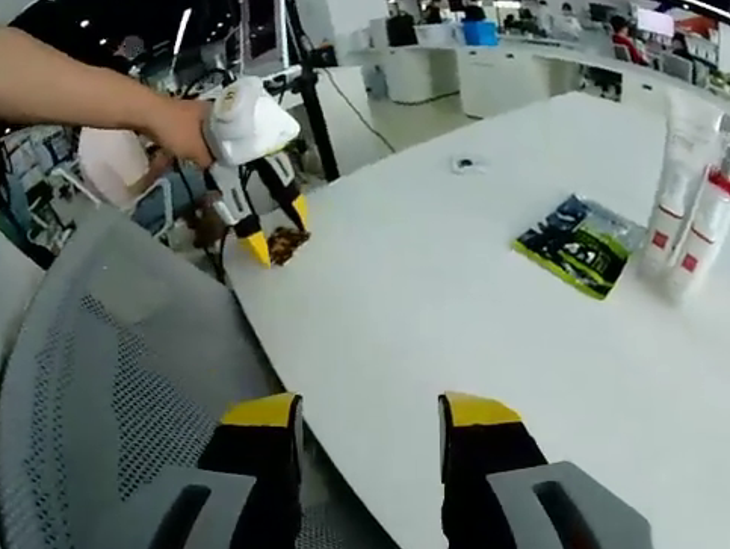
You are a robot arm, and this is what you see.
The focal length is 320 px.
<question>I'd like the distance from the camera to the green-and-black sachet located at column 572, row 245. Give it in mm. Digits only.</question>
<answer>287</answer>
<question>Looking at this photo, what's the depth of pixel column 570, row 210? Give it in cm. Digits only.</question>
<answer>33.1</answer>
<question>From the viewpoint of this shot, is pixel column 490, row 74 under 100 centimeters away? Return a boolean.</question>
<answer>false</answer>
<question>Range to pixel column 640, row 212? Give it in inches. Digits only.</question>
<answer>12.0</answer>
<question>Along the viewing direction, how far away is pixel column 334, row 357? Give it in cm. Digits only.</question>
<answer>25.9</answer>
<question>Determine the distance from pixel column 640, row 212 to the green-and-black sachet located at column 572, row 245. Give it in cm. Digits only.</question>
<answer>15.9</answer>
